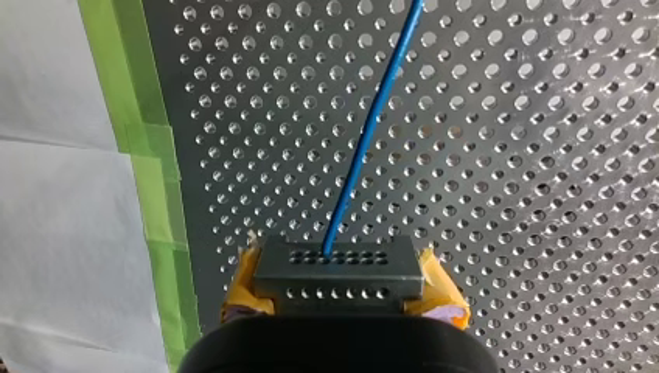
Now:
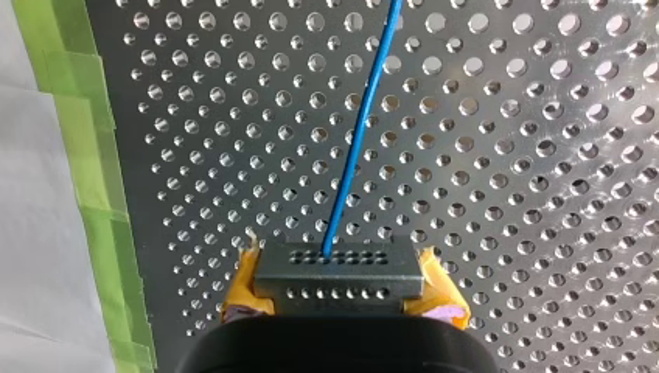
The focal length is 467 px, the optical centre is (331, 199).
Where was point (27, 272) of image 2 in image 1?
[94, 295]
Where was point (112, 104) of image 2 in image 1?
[179, 161]
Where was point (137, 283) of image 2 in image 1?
[192, 300]
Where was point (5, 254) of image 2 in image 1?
[75, 280]
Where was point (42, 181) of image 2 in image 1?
[116, 220]
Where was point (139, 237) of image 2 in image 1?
[195, 262]
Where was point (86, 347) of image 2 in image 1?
[144, 356]
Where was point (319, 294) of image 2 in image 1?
moved
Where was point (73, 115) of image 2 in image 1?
[146, 170]
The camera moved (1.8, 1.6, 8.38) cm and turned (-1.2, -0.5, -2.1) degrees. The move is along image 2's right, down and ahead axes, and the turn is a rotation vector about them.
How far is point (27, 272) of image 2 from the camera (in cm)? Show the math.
Match in image 1: (94, 295)
Lens distortion: small
With the camera's turn undone = (94, 295) rotated by (1.2, 0.5, 2.1) degrees = (97, 276)
Shift in x = 97 - 27 = 70 px
Pixels from centre = 97 - 331 = -234 px
Depth = (focal length * move right - pixels from centre * move ahead) / shift = (467 * 1.8 - (-234) * 8.38) / 70 = (840.6 - (-1960.92)) / 70 = 2801.52 / 70 = 40.0 cm
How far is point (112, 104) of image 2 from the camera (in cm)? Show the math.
Match in image 1: (179, 161)
Lens distortion: small
With the camera's turn undone = (179, 161) rotated by (1.2, 0.5, 2.1) degrees = (185, 146)
Shift in x = 185 - 112 = 73 px
Pixels from centre = 185 - 331 = -146 px
Depth = (focal length * move right - pixels from centre * move ahead) / shift = (467 * 1.8 - (-146) * 8.38) / 73 = (840.6 - (-1223.48)) / 73 = 2064.08 / 73 = 28.3 cm
